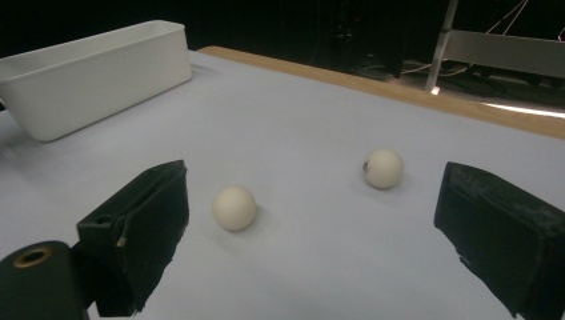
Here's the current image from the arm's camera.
Looking from the camera, how much further away is the spot at column 81, row 91 than the spot at column 275, row 307?
A) 5 inches
B) 11 inches
C) 7 inches
C
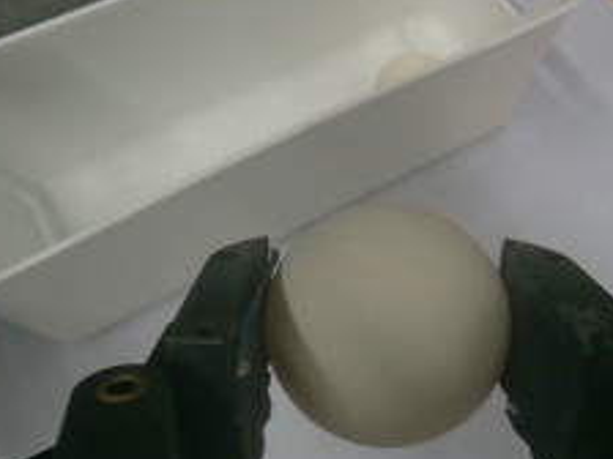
Looking from the camera, how much further away is the spot at column 56, row 203 than the spot at column 140, row 211?
A) 4 inches
B) 7 inches
A
